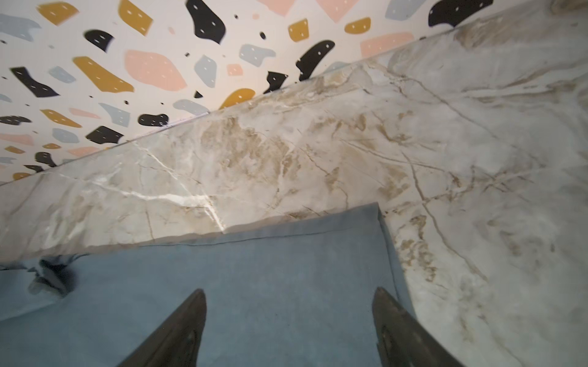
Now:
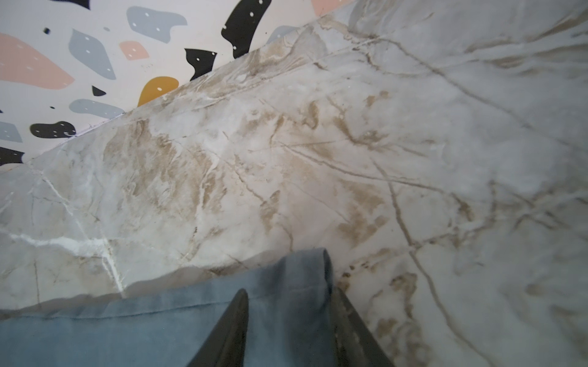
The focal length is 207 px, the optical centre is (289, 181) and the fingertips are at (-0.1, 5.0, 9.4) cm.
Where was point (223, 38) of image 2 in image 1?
[295, 66]
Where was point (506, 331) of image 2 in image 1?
[475, 244]
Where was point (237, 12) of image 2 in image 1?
[310, 51]
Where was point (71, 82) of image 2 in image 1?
[184, 87]
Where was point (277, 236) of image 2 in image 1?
[337, 194]
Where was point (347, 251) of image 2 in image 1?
[383, 203]
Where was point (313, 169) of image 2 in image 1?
[362, 155]
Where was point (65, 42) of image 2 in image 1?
[194, 62]
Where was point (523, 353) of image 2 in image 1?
[483, 254]
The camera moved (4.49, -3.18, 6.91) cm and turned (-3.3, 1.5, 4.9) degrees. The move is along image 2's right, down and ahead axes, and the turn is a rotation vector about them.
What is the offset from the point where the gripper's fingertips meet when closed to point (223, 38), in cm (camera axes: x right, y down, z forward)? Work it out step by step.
Same point in image 1: (295, 66)
Lens distortion: small
With the camera's turn undone = (295, 66) rotated by (3.3, -1.5, -4.9) degrees = (279, 50)
Disparity in x = 279 - 223 = 56 px
Pixels from centre = 279 - 289 = -10 px
Depth = (focal length · move right - pixels from centre · move ahead) / disparity = (207 · 4.49 - (-10) · 6.91) / 56 = (929.43 - (-69.1)) / 56 = 998.53 / 56 = 17.8 cm
Right of the camera ≈ -5.7 cm
Down from the camera ≈ -11.6 cm
Offset = (right, down, depth) - fingertips = (-5.7, -11.6, 17.8) - (-0.1, 5.0, 9.4) = (-5.6, -16.6, 8.4) cm
Between the fingers? no
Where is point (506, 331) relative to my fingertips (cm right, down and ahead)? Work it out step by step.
Same point in image 1: (475, 244)
Lens distortion: small
With the camera's turn undone = (475, 244) rotated by (3.3, -1.5, -4.9) degrees = (467, 215)
Disparity in y = 215 - 331 = -116 px
Pixels from centre = 215 - 181 = 34 px
Depth = (focal length · move down - pixels from centre · move ahead) / disparity = (207 · (-3.18) - 34 · 6.91) / (-116) = (-658.26 - 234.94) / (-116) = -893.2 / (-116) = 7.7 cm
Right of the camera ≈ 8.1 cm
Down from the camera ≈ 5.3 cm
Offset = (right, down, depth) - fingertips = (8.1, 5.3, 7.7) - (-0.1, 5.0, 9.4) = (8.2, 0.3, -1.7) cm
Between the fingers? no
